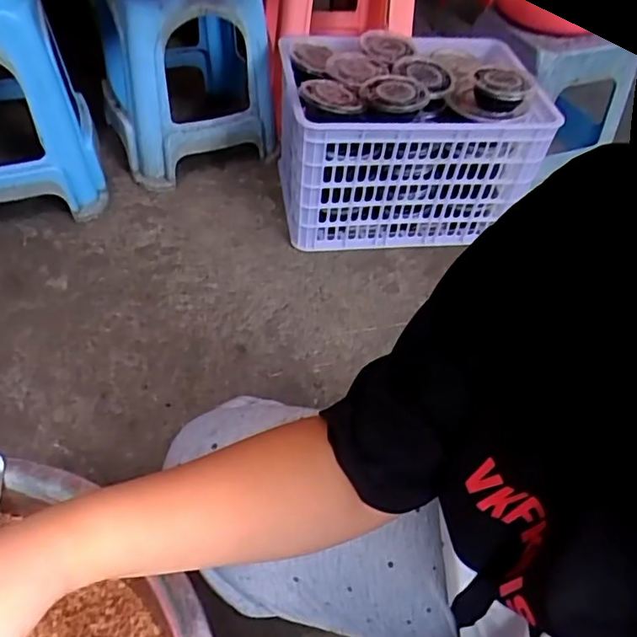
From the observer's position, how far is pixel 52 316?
3.254ft

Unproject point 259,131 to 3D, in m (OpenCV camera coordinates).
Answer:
(-0.137, -0.430, 1.292)

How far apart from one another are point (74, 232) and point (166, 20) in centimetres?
45.3

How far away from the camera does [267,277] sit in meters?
1.103

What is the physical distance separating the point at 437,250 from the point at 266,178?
1.426 feet

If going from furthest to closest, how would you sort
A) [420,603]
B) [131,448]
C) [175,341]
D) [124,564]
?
[175,341], [131,448], [420,603], [124,564]

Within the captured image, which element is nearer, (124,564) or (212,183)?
(124,564)

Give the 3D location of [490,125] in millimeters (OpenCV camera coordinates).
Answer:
(307, -343, 1002)

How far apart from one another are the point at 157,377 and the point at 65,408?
0.146 metres

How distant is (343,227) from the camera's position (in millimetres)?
1134

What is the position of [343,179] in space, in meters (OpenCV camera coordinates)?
(0.046, -0.256, 1.035)

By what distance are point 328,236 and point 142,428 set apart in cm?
52.7

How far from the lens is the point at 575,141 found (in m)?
1.381

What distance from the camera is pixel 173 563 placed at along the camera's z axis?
29.7cm

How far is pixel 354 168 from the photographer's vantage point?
1.020m

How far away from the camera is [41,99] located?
104.9 cm

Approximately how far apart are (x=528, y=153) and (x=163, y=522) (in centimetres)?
100.7

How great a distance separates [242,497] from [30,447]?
630mm

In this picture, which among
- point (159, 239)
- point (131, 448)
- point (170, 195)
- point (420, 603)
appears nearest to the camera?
point (420, 603)

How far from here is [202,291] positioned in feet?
3.478

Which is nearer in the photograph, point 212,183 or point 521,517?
point 521,517

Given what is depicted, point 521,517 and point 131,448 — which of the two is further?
point 131,448

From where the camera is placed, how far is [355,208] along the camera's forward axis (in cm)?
110.0
